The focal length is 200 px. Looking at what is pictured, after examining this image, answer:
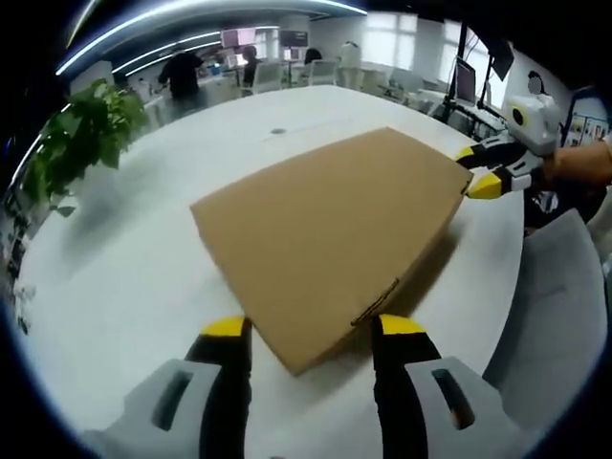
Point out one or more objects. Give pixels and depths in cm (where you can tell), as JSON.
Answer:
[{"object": "closed brown cardboard shoe box", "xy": [325, 244], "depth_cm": 12.1}, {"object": "white table", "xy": [123, 287]}, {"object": "grey chair", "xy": [555, 307]}, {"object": "potted plant", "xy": [81, 134]}]

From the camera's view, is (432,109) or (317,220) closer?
(317,220)

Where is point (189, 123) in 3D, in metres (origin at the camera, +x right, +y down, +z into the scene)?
(-0.479, -0.403, 0.600)

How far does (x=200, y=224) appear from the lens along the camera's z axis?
135 mm

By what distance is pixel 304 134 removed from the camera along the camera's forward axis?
0.457 m

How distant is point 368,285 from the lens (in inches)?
4.11

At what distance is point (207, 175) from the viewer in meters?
0.344

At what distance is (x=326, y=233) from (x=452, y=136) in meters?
0.756

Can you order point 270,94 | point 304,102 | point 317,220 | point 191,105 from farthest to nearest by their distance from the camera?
1. point 191,105
2. point 270,94
3. point 304,102
4. point 317,220

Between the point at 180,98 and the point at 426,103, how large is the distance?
3.073 meters

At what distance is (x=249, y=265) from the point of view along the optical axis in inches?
4.41

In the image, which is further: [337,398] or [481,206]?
[481,206]

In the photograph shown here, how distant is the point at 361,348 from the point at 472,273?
0.185 meters

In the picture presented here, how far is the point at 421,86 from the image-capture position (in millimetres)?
3187

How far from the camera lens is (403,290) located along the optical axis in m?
0.200

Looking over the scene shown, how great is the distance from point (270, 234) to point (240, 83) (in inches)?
122.39

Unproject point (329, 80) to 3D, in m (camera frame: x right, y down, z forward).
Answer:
(0.261, -2.379, 2.636)

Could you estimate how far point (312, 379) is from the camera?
5.62 inches
